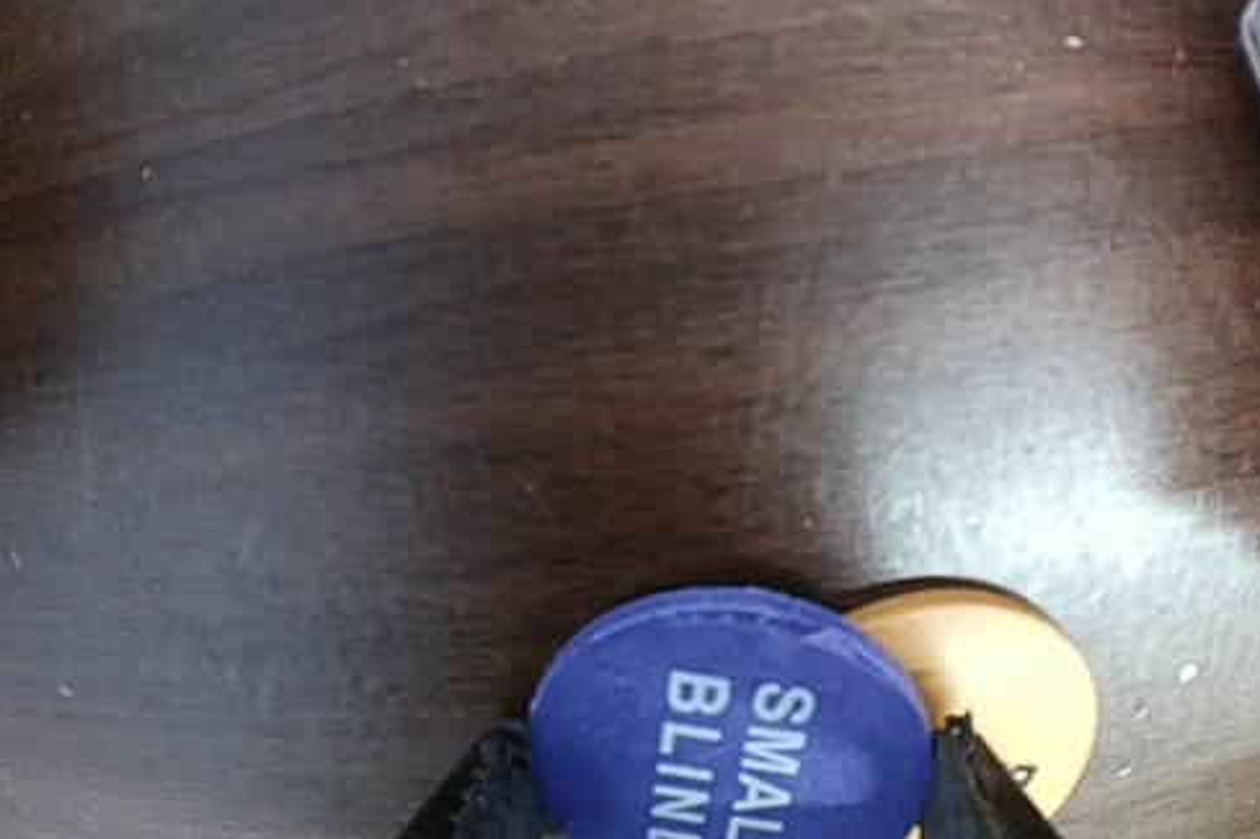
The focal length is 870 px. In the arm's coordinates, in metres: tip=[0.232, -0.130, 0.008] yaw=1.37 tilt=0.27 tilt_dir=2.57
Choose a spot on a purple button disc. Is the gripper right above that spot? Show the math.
Purple button disc: at (734, 744)
Where the gripper would land: (729, 773)
Offset right in the picture ≈ 0.000 m
Offset up in the picture ≈ 0.010 m
Picture right, in the arm's axes = (cos(yaw), sin(yaw)) = (cos(1.37), sin(1.37)) = (0.199, 0.980)
Picture up, in the arm's axes = (-sin(yaw), cos(yaw)) = (-0.980, 0.199)
Move = offset right · picture right + offset up · picture up = 0.000 · (0.199, 0.980) + 0.010 · (-0.980, 0.199) = (-0.010, 0.002) m
Target = tip + move = (0.232, -0.130) + (-0.010, 0.002) = (0.222, -0.128) m
Distance to move = √((-0.010)² + 0.002²) = 0.010 m
Lined up (within 0.02 m)? 0.010 < 0.02, so yes
